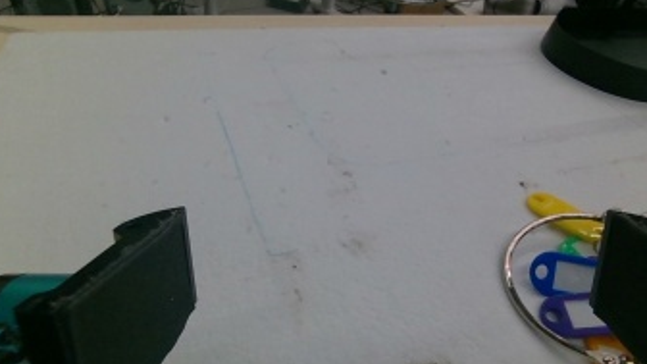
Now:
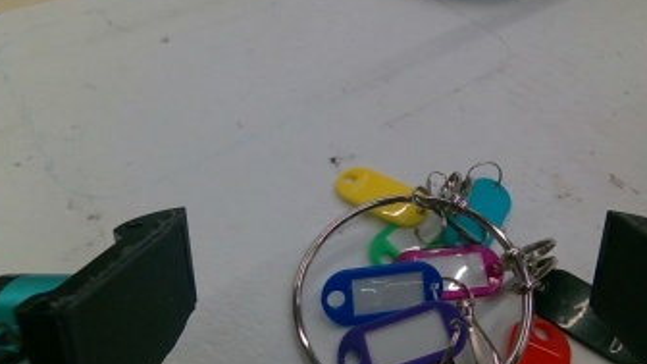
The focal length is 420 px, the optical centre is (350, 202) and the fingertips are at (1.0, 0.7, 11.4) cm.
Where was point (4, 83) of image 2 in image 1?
[274, 73]
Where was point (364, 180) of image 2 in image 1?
[550, 202]
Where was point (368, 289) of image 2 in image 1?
[567, 271]
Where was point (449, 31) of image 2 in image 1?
[606, 118]
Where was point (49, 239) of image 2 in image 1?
[317, 179]
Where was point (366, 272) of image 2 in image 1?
[568, 258]
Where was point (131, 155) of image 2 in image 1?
[369, 141]
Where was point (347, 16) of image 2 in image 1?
[521, 88]
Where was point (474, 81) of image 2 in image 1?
[630, 159]
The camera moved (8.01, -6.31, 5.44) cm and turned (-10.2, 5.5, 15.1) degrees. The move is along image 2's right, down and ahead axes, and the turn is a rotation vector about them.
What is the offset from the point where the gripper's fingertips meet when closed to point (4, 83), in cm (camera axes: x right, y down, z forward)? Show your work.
Match in image 1: (274, 73)
Lens distortion: small
Without the rotation = (274, 73) rotated by (10.2, -5.5, -15.1) degrees = (180, 15)
Shift in x = 180 - 4 = 176 px
Pixels from centre = 180 - 350 = -170 px
Depth = (focal length · move right - pixels from centre · move ahead) / shift = (420 · 8.01 - (-170) · 5.44) / 176 = (3364.2 - (-924.8)) / 176 = 4289 / 176 = 24.4 cm
Right of the camera ≈ -20.4 cm
Down from the camera ≈ -7.0 cm
From the fingertips = (right, down, depth) - fingertips = (-20.4, -7.0, 24.4) - (1.0, 0.7, 11.4) = (-21.4, -7.7, 13.0) cm
Is that point where the fingertips would close? no
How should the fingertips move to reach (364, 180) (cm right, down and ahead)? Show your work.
Match in image 1: (550, 202)
Lens distortion: small
Without the rotation = (550, 202) rotated by (10.2, -5.5, -15.1) degrees = (491, 82)
Shift in x = 491 - 364 = 127 px
Pixels from centre = 491 - 350 = 141 px
Depth = (focal length · move right - pixels from centre · move ahead) / shift = (420 · 8.01 - 141 · 5.44) / 127 = (3364.2 - 767.04) / 127 = 2597.16 / 127 = 20.5 cm
Right of the camera = (x - centre x) · depth / focal length = (364 - 350) · 20.5 / 420 = 0.7 cm
Down from the camera = (y - centre y) · depth / focal length = (180 - 202) · 20.5 / 420 = -1.1 cm
From the fingertips = (right, down, depth) - fingertips = (0.7, -1.1, 20.5) - (1.0, 0.7, 11.4) = (-0.3, -1.8, 9.1) cm
Is that point where the fingertips would close? no
